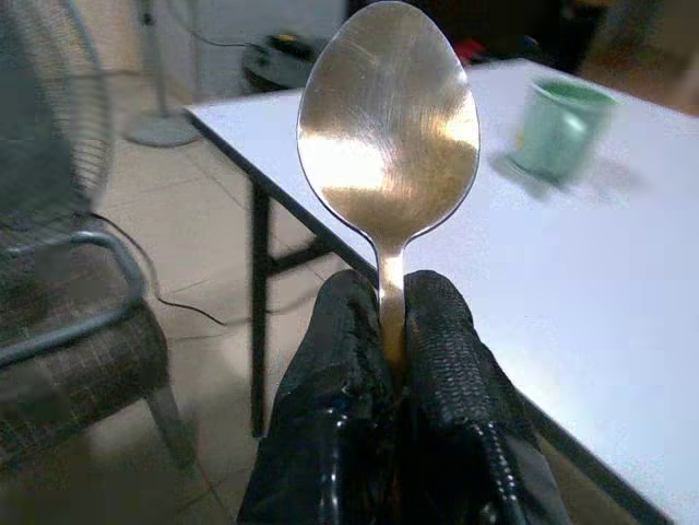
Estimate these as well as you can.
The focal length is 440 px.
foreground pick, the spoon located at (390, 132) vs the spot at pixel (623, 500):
The spoon located at (390, 132).
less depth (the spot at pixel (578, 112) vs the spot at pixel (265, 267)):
The spot at pixel (578, 112).
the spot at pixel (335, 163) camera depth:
0.12 m.
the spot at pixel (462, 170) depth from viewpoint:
0.11 m.
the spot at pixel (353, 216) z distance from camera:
0.11 m.
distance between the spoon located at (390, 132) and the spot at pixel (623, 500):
0.21 m.
